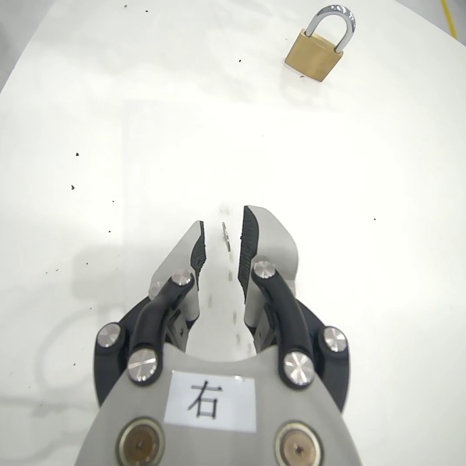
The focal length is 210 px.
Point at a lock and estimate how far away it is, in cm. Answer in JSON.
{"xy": [313, 55], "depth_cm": 19.2}
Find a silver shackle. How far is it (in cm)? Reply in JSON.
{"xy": [338, 10], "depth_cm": 16.3}
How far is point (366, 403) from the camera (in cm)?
15.2
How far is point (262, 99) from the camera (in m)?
0.189
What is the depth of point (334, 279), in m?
0.166
